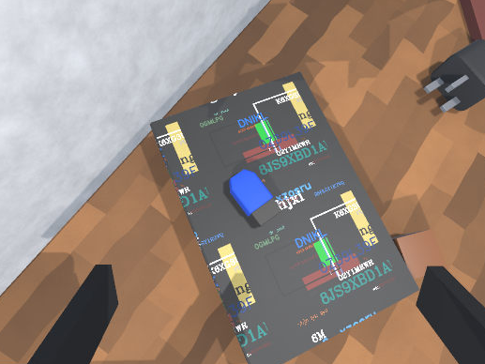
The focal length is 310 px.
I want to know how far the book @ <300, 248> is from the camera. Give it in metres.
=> 0.204 m.
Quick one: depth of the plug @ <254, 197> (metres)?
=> 0.197 m.
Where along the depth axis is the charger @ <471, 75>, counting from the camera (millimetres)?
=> 263 mm.
